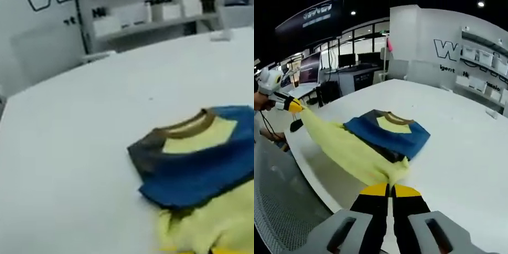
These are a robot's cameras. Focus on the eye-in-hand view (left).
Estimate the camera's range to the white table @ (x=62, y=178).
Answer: It's roughly 43.9 cm from the lens.
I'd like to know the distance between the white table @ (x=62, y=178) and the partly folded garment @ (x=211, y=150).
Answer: It's about 28.2 cm.
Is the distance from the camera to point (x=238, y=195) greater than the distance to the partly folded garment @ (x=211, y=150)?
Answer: Nope.
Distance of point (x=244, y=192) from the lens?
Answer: 27.1 cm from the camera.
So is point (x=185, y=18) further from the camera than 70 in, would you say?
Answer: Yep.
